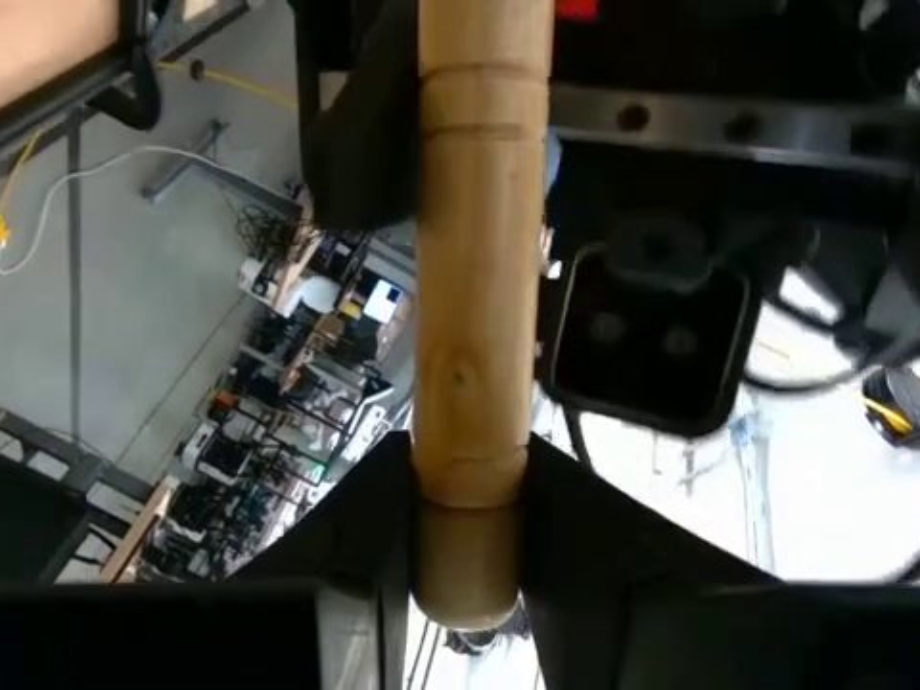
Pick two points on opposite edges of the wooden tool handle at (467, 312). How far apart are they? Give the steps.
Real size ~ 1.6 cm
Opposite edges: (420, 312), (535, 313)
Size in pixels = sqrt((535 - 420)**2 + (313 - 312)**2) = 115 px
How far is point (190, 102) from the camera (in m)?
2.88
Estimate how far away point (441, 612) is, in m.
0.09
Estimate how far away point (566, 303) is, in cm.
16.5
